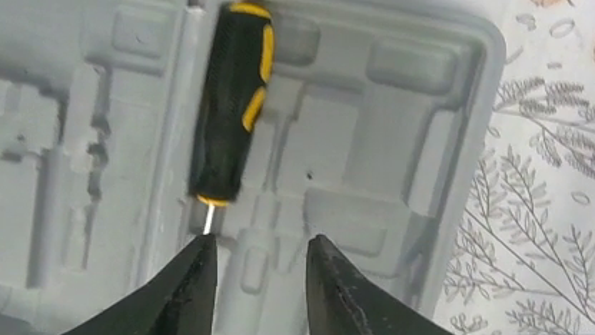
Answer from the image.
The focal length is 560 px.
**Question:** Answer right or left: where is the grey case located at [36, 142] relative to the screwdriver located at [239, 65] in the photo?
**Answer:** left

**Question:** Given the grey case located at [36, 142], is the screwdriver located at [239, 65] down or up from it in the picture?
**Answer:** up

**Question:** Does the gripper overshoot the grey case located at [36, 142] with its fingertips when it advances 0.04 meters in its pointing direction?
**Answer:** no

